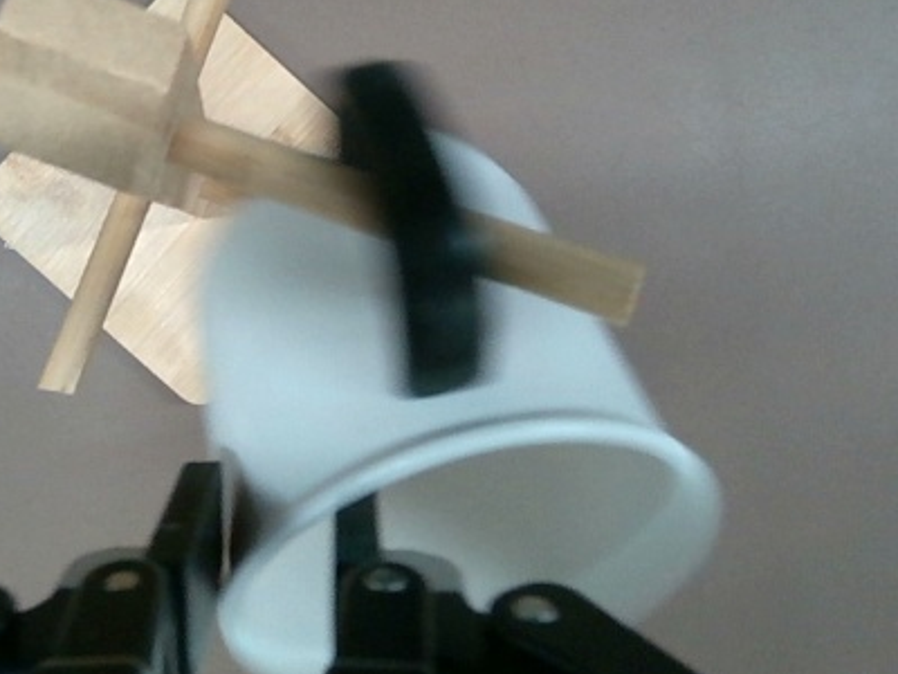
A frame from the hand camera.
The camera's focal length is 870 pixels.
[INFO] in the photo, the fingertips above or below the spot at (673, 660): above
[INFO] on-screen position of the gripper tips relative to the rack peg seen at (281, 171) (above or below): below
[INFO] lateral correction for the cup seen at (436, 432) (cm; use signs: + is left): -2.7
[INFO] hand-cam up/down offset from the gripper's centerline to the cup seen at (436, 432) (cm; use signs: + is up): 3.0
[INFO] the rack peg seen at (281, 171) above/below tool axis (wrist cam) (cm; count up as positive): 7.1
